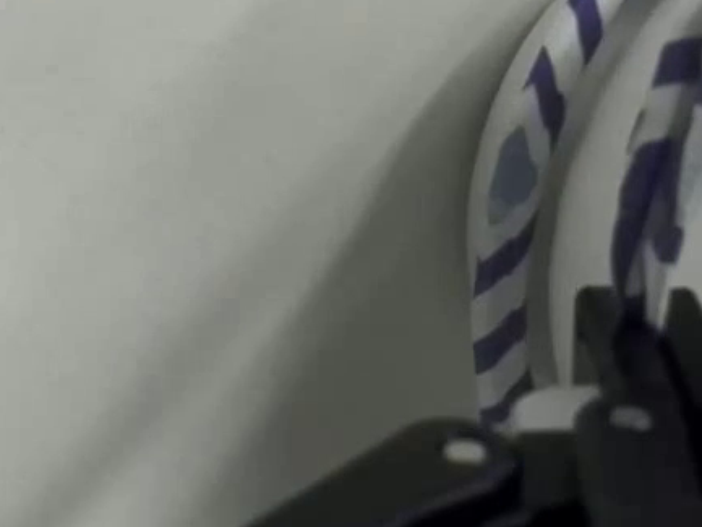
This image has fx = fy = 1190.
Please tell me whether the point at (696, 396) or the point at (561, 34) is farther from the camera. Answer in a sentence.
That's the point at (561, 34).
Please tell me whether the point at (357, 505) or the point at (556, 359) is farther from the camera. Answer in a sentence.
That's the point at (556, 359).
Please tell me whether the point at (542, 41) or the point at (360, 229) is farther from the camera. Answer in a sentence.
That's the point at (360, 229).
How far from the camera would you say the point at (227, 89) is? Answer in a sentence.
It's roughly 192 millimeters from the lens.
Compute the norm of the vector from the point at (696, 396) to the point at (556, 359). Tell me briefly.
Close to 58 millimeters.
